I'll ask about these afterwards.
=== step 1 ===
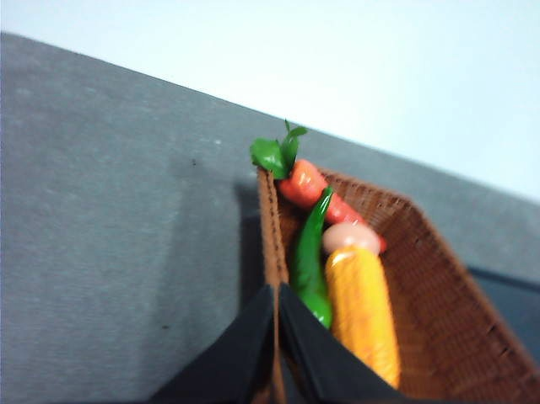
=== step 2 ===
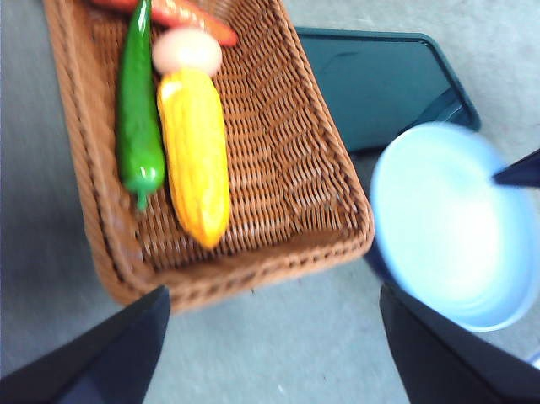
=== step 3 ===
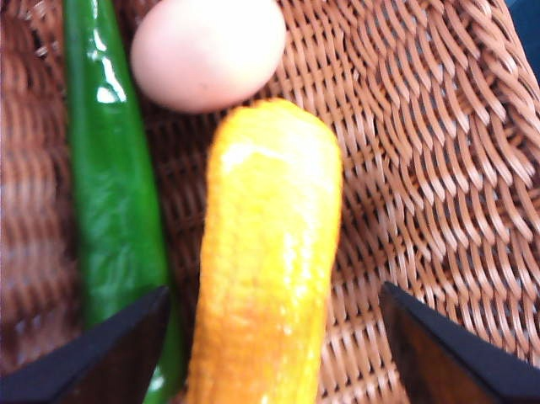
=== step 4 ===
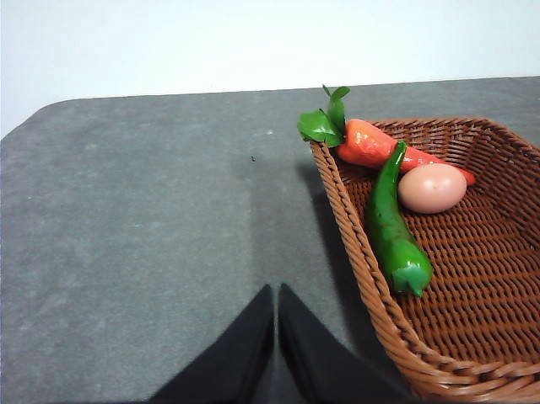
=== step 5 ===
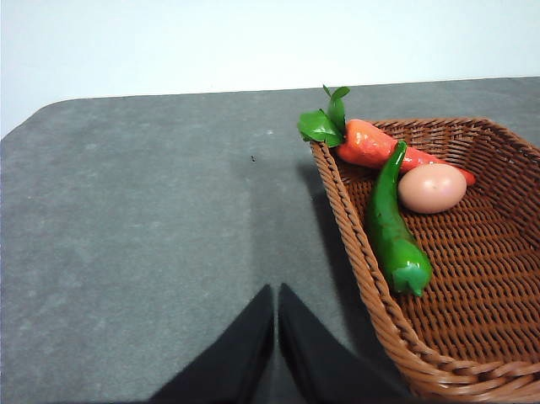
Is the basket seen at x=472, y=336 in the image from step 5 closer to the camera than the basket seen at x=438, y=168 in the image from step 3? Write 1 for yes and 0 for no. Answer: 0
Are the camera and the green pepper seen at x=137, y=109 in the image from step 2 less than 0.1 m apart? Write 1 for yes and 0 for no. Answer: 0
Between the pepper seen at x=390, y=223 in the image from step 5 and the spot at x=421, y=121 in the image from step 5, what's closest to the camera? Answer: The pepper seen at x=390, y=223 in the image from step 5.
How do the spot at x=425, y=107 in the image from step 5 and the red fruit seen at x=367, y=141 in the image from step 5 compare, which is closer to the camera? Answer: The red fruit seen at x=367, y=141 in the image from step 5.
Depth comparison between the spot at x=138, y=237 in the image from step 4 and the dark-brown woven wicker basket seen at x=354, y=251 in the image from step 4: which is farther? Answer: The spot at x=138, y=237 in the image from step 4.
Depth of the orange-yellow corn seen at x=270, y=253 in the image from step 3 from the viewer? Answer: 0.122 m.
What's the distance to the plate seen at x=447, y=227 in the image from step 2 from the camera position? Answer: 0.412 m.
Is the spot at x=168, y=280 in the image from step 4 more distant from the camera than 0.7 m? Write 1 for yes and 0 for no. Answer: 0
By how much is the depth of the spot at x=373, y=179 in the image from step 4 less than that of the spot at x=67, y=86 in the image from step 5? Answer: 0.281 m.
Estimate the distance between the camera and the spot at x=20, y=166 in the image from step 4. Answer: 0.478 m.
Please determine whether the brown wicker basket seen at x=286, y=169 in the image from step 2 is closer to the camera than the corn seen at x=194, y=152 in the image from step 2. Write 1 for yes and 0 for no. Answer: 0
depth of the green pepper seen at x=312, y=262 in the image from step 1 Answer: 0.310 m.
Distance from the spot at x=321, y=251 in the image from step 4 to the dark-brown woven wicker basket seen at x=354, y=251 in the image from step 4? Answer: 0.104 m.
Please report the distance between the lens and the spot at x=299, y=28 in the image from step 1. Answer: 0.670 m.
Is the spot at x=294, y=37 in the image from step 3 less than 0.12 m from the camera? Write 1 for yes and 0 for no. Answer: 0
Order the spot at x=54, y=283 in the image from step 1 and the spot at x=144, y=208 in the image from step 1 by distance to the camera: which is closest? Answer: The spot at x=54, y=283 in the image from step 1.
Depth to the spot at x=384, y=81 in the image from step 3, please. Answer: 0.172 m.
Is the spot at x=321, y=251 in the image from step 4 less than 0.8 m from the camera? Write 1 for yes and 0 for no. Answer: 1
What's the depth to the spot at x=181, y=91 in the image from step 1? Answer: 0.688 m.
